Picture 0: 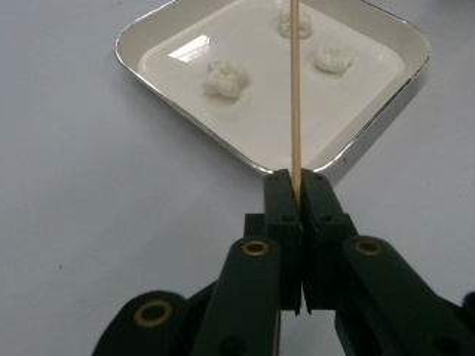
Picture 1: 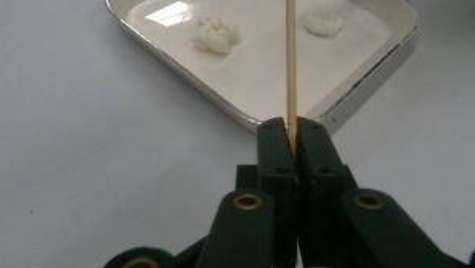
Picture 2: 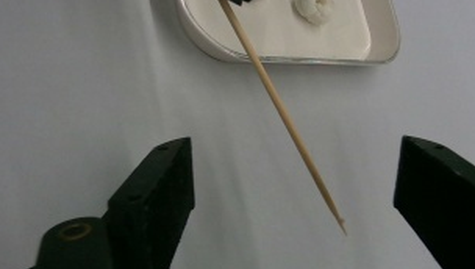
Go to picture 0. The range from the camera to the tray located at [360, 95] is 18.9 centimetres.
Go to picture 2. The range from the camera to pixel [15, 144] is 11.4 centimetres.
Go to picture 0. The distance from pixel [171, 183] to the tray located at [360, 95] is 12.2 centimetres.
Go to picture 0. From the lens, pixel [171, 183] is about 16.3 centimetres away.
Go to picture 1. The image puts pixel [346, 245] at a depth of 6.5 centimetres.
